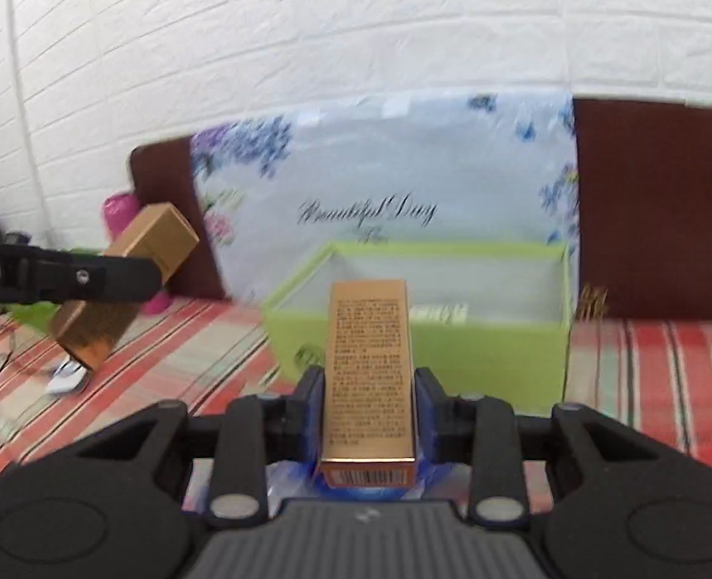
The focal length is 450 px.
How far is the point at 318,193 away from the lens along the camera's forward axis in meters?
0.523

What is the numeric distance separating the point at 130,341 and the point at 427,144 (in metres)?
0.469

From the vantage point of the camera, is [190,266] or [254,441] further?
[190,266]

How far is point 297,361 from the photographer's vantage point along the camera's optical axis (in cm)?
43.0

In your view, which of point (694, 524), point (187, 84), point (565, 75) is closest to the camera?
point (694, 524)

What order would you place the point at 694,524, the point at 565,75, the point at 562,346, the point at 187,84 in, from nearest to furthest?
the point at 694,524 < the point at 562,346 < the point at 565,75 < the point at 187,84

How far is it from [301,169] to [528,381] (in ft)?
1.133

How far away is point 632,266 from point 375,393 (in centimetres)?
40.8

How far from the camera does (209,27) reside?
19.74 inches

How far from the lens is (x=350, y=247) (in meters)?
0.529

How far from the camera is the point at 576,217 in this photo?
42.0 cm

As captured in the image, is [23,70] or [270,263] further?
[23,70]

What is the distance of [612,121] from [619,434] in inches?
15.75

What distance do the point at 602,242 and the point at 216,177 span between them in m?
0.478

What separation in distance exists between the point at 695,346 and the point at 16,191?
1.310 metres

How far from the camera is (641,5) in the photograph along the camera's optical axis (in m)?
0.313

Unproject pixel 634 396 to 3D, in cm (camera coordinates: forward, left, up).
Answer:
(33.4, -24.2, -9.7)

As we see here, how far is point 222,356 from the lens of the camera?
517 mm

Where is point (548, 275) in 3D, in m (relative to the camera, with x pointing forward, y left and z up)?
(0.442, -0.201, 0.013)

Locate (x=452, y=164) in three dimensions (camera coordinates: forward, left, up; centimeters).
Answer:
(44.9, -10.0, 12.9)

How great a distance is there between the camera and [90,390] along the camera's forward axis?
0.477m

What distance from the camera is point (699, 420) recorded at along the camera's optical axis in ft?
0.938

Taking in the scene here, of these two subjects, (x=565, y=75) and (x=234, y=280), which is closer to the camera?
(x=565, y=75)
